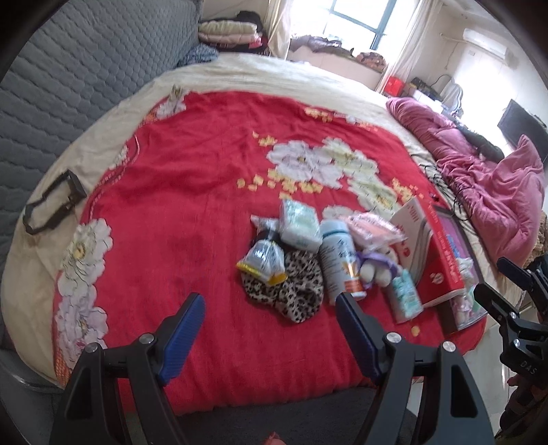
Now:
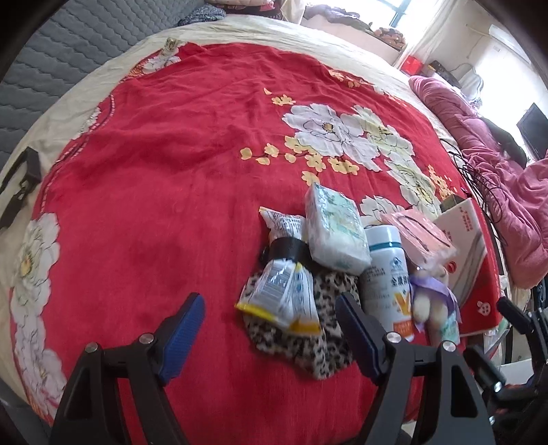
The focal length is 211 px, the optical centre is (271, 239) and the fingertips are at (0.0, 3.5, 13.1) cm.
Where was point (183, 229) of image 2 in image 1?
[202, 229]
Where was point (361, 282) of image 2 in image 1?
[320, 258]
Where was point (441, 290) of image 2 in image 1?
[382, 260]
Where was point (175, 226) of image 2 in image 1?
[197, 228]
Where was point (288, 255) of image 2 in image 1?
[267, 238]
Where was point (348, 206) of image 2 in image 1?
[307, 210]
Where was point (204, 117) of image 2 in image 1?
[211, 158]
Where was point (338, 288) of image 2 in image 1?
[300, 259]
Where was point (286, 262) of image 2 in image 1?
[265, 241]
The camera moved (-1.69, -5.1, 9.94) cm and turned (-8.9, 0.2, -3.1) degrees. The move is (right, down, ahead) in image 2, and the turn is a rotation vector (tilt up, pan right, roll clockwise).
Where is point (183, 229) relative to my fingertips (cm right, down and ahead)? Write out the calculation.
In image 1: (202, 229)
Lens distortion: small
Without the rotation = (202, 229) rotated by (8.9, -0.2, 3.1) degrees = (201, 192)
Parallax in y = 192 - 229 = -37 px
Pixels from centre = 192 - 239 = -47 px
Depth = (focal length * move down - pixels from centre * move ahead) / parallax = (211 * (-5.1) - (-47) * 9.94) / (-37) = (-1076.1 - (-467.18)) / (-37) = -608.92 / (-37) = 16.5 cm
Right of the camera ~ -7.4 cm
Down from the camera ~ -0.8 cm
From the fingertips = (right, down, depth) - fingertips = (-7.4, -0.8, 16.5) - (0.0, 3.5, 13.1) = (-7.4, -4.3, 3.4) cm
Between the fingers? no
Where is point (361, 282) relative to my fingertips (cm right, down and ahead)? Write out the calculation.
In image 1: (320, 258)
Lens distortion: small
Without the rotation = (320, 258) rotated by (8.9, -0.2, 3.1) degrees = (319, 228)
Parallax in y = 228 - 282 = -54 px
Pixels from centre = 228 - 239 = -11 px
Depth = (focal length * move down - pixels from centre * move ahead) / parallax = (211 * (-5.1) - (-11) * 9.94) / (-54) = (-1076.1 - (-109.34)) / (-54) = -966.76 / (-54) = 17.9 cm
Right of the camera ~ 8.3 cm
Down from the camera ~ 4.0 cm
From the fingertips = (right, down, depth) - fingertips = (8.3, 4.0, 17.9) - (0.0, 3.5, 13.1) = (8.3, 0.5, 4.8) cm
Between the fingers? no
